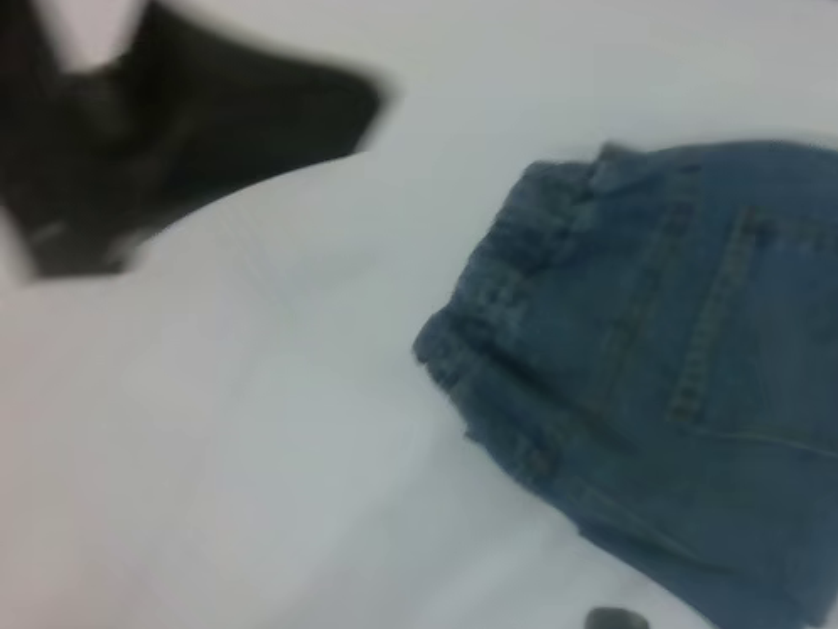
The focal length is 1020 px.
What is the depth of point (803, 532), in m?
0.494
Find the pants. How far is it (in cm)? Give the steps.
Pixel: (759, 378)
Edge pixels: (586, 534), (827, 150)
Apparent size = √((827 − 586)² + (534 − 150)²) = 453 px
Physical size ≈ 24.9 cm
Depth = focal length × physical size / apparent size = 1020 × 24.9 / 453 = 56.1 cm
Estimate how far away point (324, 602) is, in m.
0.646
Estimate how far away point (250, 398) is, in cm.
71.0
